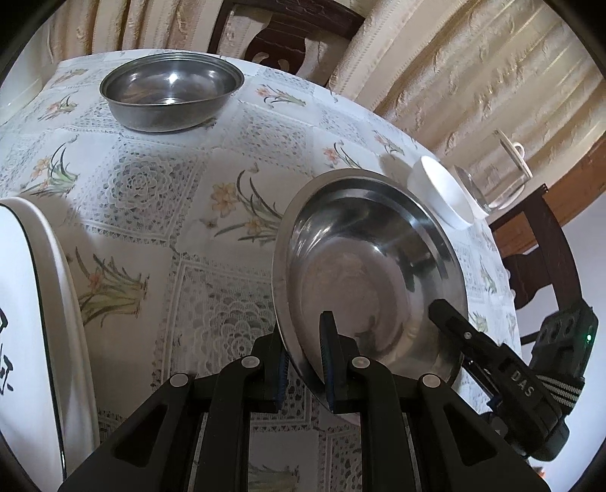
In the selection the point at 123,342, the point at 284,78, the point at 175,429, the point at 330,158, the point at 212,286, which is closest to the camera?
the point at 175,429

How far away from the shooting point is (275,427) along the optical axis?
0.361ft

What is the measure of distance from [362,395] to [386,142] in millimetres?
393

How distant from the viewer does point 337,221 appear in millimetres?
163

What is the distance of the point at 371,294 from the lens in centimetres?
17.5

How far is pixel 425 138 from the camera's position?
661mm

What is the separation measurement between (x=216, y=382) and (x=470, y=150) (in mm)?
879

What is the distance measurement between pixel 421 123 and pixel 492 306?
660mm

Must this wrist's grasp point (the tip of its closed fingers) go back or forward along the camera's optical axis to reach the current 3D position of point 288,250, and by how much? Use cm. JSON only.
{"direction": "back", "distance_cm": 2.1}

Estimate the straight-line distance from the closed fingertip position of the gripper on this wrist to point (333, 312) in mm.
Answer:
33

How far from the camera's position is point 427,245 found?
0.18 m

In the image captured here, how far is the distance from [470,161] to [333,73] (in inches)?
21.75

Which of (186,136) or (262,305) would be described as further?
(186,136)

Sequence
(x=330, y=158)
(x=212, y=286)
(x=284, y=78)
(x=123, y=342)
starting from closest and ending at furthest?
(x=123, y=342), (x=212, y=286), (x=330, y=158), (x=284, y=78)

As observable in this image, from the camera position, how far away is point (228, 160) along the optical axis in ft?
0.60

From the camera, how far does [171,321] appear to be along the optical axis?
11.3 centimetres

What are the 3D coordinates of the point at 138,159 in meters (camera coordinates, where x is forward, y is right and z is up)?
(0.146, -0.138, 0.081)

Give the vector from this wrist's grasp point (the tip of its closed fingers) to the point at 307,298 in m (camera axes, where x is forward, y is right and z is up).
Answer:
(0.019, 0.003, 0.007)

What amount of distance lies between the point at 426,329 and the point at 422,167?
18.7 cm

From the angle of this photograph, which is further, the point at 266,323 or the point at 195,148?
the point at 195,148

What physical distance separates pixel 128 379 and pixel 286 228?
0.12 metres

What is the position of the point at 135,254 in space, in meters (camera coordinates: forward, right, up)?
(0.119, -0.106, 0.001)

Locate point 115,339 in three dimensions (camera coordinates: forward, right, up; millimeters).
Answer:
(92, -105, -46)

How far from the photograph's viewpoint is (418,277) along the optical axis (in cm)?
18.1

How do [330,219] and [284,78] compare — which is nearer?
[330,219]

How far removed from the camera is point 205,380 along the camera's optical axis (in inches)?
2.83

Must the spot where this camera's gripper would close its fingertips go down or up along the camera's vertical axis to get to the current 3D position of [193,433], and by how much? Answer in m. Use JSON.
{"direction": "down", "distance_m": 0.024}
